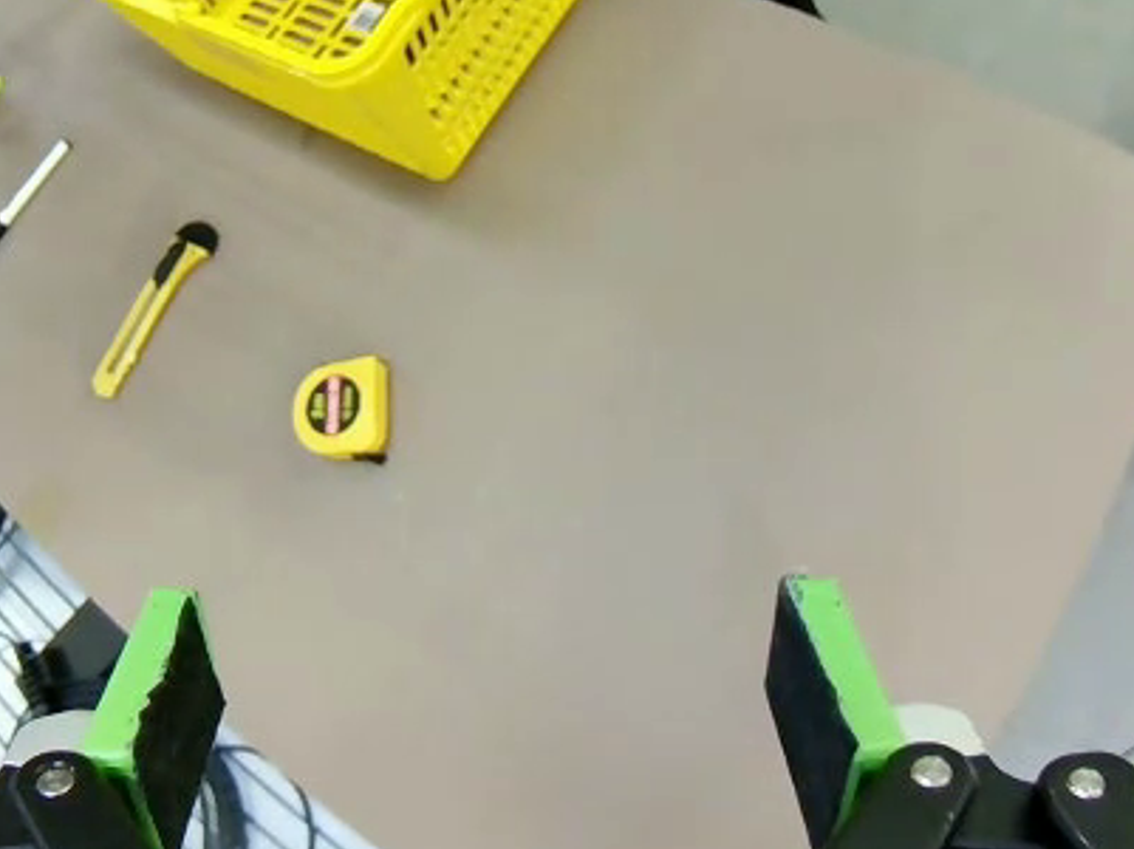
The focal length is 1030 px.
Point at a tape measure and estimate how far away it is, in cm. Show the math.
Pixel: (340, 400)
Edge pixels: (342, 363), (342, 457)
Span in pixels = 457 - 363 = 94 px
Physical span ≈ 5.8 cm
Depth = focal length × physical span / span in pixels = 1030 × 5.8 / 94 = 63.6 cm
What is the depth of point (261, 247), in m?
0.714
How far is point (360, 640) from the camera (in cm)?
58.2
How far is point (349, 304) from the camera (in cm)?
67.7
